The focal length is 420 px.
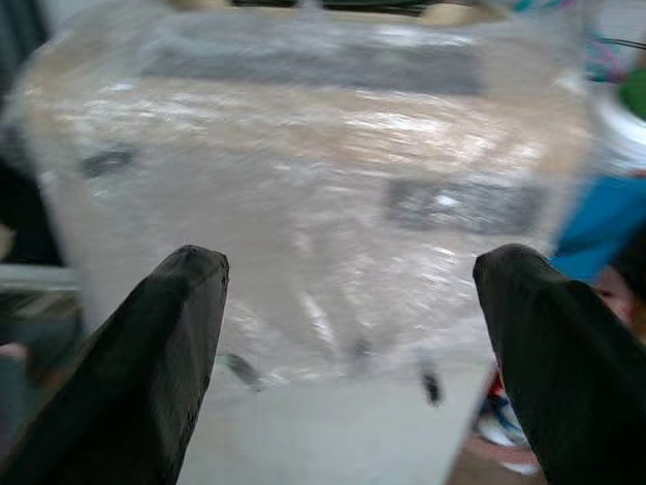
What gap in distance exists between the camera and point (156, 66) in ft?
1.11

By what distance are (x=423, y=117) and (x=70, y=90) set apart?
288 millimetres

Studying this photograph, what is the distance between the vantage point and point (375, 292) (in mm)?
379

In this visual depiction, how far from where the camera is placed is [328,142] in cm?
31.7

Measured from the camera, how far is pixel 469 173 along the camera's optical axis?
0.32m

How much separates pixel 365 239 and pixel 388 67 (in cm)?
13.7

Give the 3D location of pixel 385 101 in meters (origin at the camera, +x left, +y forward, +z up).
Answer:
(-0.046, 0.310, 0.104)

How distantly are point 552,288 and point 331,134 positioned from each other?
0.26 meters

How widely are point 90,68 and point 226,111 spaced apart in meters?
0.13

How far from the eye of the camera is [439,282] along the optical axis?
0.37 m

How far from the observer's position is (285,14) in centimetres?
35.5

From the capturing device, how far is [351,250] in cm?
35.9

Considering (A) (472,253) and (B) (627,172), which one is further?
(B) (627,172)

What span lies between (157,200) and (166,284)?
1.018 ft

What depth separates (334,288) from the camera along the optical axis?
379 millimetres

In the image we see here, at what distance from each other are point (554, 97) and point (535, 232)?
10.7cm

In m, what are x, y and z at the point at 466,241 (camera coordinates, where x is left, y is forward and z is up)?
(-0.120, 0.352, 0.001)

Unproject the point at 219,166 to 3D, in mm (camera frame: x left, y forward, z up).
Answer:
(83, 337, 61)

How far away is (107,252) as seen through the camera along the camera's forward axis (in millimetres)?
396

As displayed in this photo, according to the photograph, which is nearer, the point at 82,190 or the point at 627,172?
the point at 82,190
